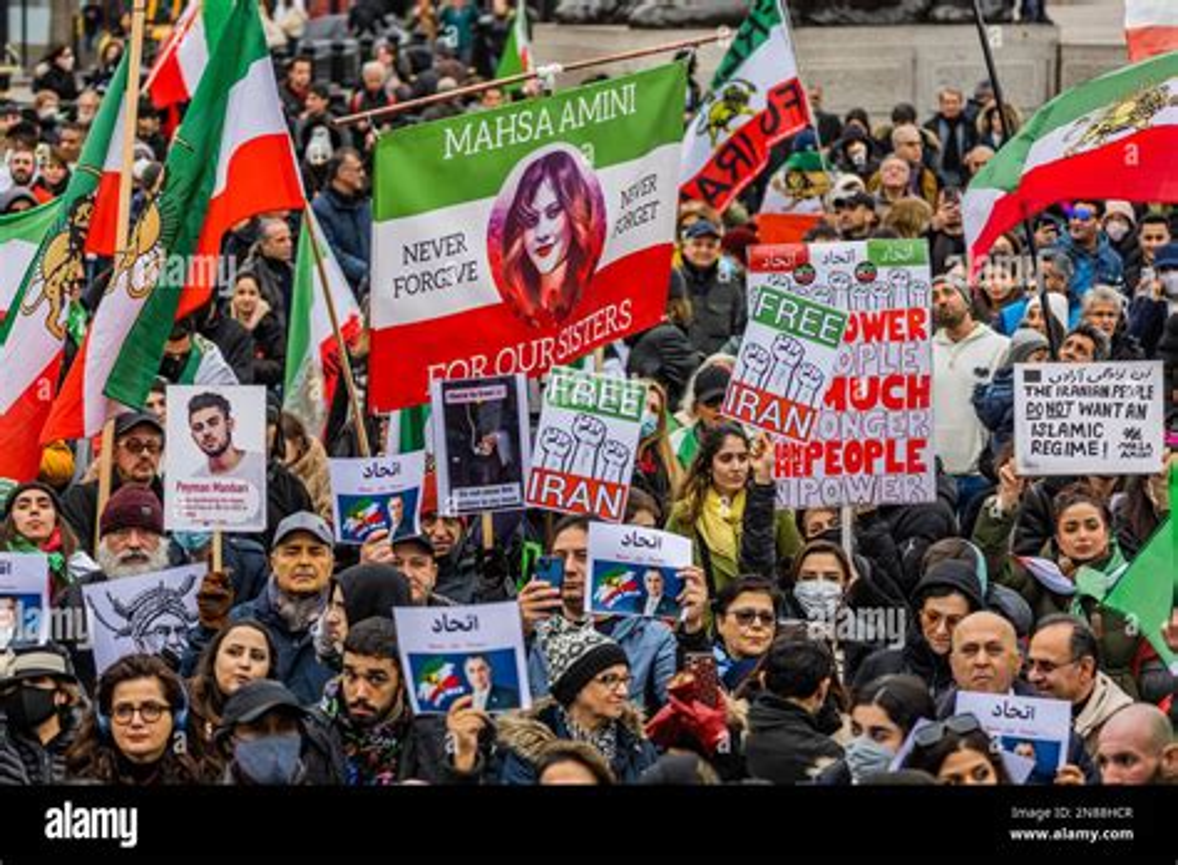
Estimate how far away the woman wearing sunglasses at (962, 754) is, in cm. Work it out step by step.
Edges: (899, 767), (1007, 770)
Physical size ≈ 28.3 cm
Apparent size = √((1007 - 899)² + (770 - 767)²) = 108 px
Focal length ≈ 4620 px
Depth = focal length × physical size / apparent size = 4620 × 28.3 / 108 = 1210.6 cm
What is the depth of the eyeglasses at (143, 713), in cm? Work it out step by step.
Edges: (111, 714), (169, 711)
Physical size ≈ 16.2 cm
Apparent size = √((169 - 111)² + (714 - 711)²) = 58 px
Depth = focal length × physical size / apparent size = 4620 × 16.2 / 58 = 1290.4 cm
